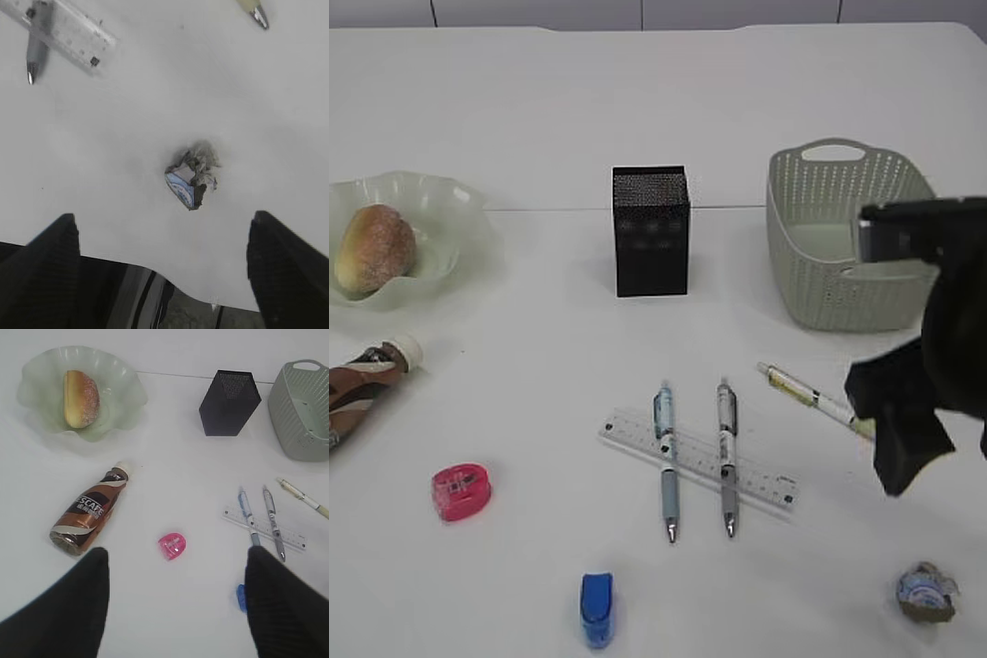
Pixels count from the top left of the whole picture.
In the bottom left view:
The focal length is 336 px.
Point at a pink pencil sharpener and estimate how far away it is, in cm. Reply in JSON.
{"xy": [171, 545], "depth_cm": 53.0}
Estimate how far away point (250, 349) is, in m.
0.858
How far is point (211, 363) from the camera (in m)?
0.795
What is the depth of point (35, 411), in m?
0.564
